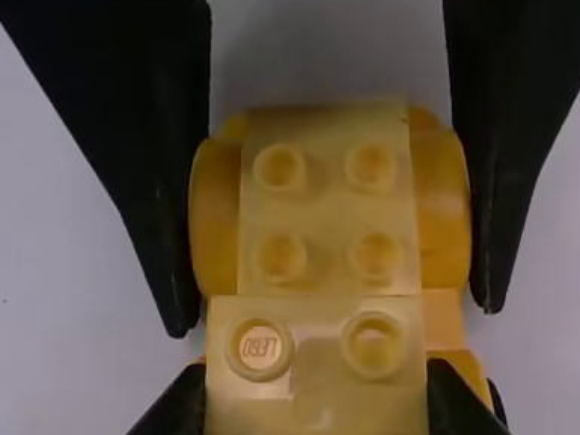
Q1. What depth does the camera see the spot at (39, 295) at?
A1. Close to 14.5 centimeters.

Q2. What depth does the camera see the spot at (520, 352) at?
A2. Close to 13.3 centimeters.

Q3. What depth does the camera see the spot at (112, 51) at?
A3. Close to 8.9 centimeters.

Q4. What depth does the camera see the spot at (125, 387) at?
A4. Close to 13.7 centimeters.

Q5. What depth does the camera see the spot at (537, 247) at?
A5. Close to 14.1 centimeters.

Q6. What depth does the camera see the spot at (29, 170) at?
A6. Close to 15.6 centimeters.

